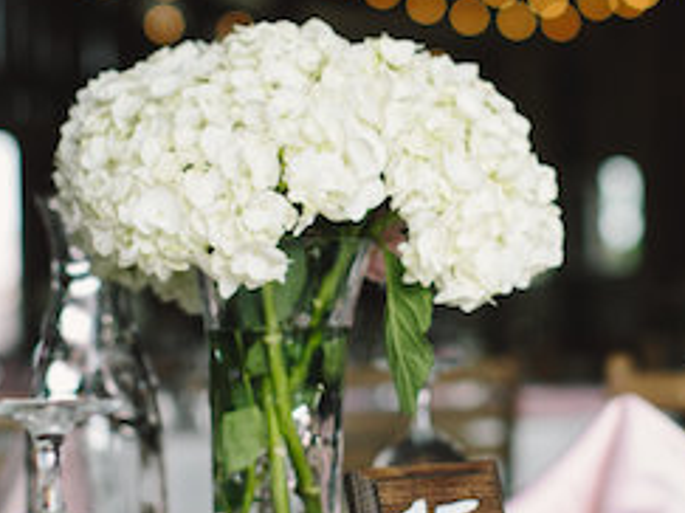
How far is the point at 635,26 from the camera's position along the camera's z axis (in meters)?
16.0

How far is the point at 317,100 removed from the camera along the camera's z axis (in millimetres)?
1622

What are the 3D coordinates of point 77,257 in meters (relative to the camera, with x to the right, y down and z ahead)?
(-0.29, 0.00, 2.09)

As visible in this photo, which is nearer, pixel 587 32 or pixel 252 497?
pixel 252 497

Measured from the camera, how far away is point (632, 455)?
241 cm

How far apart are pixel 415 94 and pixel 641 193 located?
15111mm

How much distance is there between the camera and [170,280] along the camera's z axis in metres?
1.86

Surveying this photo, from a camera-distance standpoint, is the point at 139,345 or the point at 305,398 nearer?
the point at 305,398

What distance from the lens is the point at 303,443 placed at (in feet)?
5.73

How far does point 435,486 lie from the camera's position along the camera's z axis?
1672 millimetres

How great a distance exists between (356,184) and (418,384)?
9.5 inches

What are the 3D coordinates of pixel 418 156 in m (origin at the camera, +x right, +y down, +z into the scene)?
(0.07, -0.09, 1.66)

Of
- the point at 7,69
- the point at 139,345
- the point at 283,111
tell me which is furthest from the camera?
the point at 7,69

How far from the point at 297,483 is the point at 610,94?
49.8 feet

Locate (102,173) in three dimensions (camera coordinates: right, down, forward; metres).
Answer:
(-0.21, -0.07, 1.69)

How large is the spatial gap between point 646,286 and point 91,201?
47.0 ft

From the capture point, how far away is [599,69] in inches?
654

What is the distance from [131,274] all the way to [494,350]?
8.55 meters

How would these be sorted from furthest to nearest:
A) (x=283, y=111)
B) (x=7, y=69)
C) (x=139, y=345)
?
(x=7, y=69) > (x=139, y=345) > (x=283, y=111)

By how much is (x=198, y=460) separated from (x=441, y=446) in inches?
66.5

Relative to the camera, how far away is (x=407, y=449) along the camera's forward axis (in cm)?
236

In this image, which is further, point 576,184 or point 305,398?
point 576,184

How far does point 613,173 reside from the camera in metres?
16.9
